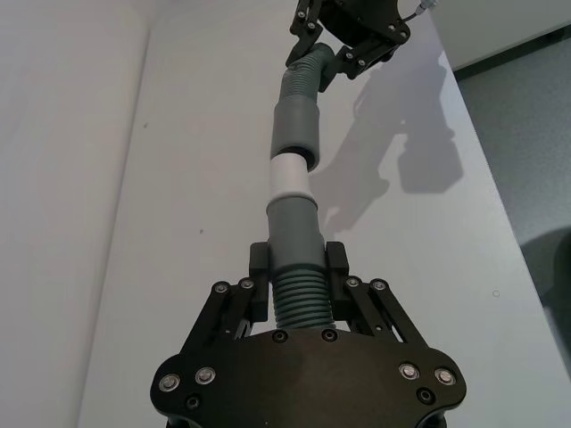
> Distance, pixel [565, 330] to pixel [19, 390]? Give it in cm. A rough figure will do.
101
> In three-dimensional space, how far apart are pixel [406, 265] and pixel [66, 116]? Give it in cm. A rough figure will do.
42
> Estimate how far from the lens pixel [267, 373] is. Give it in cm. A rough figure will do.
10
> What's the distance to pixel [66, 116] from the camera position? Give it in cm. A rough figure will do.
42
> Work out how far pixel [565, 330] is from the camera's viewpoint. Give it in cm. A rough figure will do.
79
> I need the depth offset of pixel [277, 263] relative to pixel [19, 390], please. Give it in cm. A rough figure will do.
-16
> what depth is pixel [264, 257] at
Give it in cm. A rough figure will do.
16
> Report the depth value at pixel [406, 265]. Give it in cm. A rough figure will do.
29
